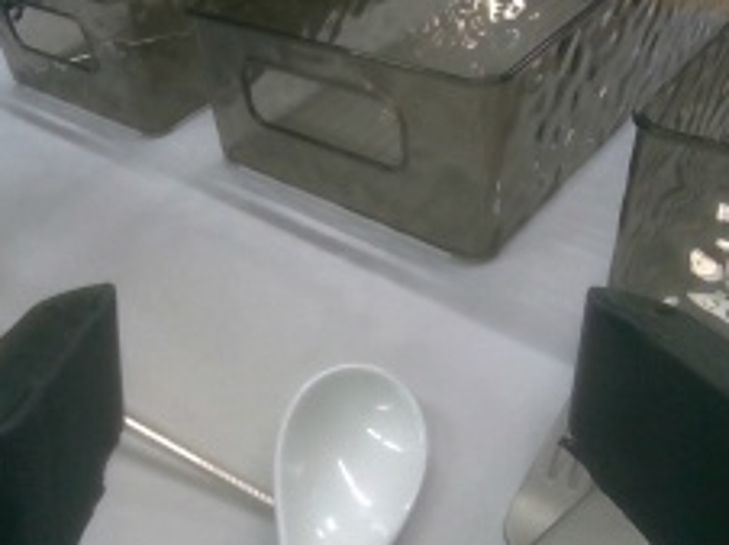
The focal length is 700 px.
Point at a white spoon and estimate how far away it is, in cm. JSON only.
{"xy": [343, 475], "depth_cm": 20.5}
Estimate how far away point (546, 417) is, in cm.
21.6
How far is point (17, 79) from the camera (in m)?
0.452
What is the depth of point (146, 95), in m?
0.363
